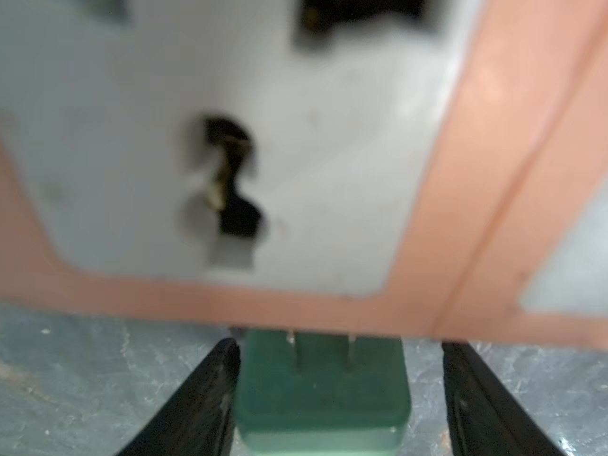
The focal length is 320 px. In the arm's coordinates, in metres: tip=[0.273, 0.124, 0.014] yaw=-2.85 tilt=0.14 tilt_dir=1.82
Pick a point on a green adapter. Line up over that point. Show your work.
Green adapter: pixel (321, 399)
Going straight down, the gripper lands at: (341, 365)
Gap right in the picture ≈ -0.005 m
Gap up in the picture ≈ 0.018 m, ignoring height (the point only appears below the landing spot because of the viewpoint)
Picture right, in the arm's axes = (cos(yaw), sin(yaw)) = (cos(-2.85), sin(-2.85)) = (-0.958, -0.287)
Picture up, in the arm's axes = (-sin(yaw), cos(yaw)) = (0.287, -0.958)
Move = gap right × picture right + gap up × picture up = -0.005 × (-0.958, -0.287) + 0.018 × (0.287, -0.958) = (0.010, -0.016) m
New position = tip + move = (0.273, 0.124) + (0.010, -0.016) = (0.283, 0.108) m
Length of the move = √(0.010² + (-0.016)²) = 0.019 m
Lined up before the move (within 0.02 m)? 0.019 < 0.02, so yes
